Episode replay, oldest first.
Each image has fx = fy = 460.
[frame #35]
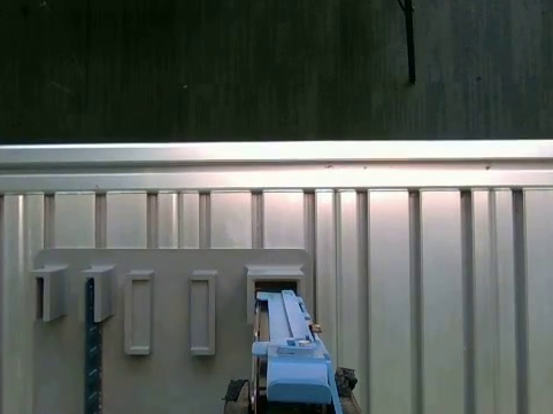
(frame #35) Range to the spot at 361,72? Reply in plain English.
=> Estimated at 1.190 metres.
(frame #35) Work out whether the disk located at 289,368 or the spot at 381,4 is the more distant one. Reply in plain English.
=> The spot at 381,4 is the farther one.
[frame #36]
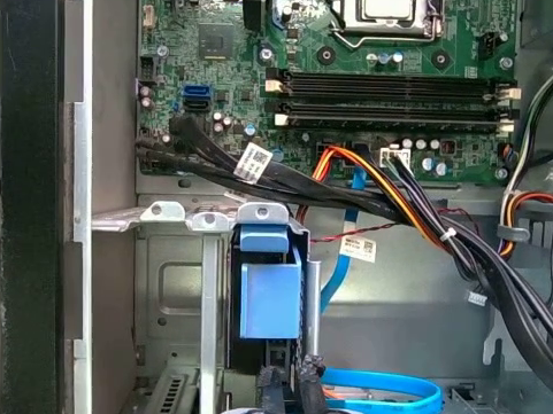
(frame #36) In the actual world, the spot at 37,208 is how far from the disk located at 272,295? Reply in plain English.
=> The distance is about 0.080 metres.
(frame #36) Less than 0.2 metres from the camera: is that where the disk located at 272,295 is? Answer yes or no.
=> Yes.
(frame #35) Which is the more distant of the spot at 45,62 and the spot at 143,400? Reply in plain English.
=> Probably the spot at 45,62.
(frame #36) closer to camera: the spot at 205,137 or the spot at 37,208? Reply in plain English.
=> The spot at 37,208 sits closer.
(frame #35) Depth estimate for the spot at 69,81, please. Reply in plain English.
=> It's 1.157 metres away.
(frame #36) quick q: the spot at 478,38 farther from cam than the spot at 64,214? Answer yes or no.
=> Yes.
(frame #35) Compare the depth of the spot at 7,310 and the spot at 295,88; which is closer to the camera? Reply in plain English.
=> The spot at 7,310 is the nearer one.
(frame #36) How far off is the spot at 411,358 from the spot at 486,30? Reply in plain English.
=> 0.229 metres
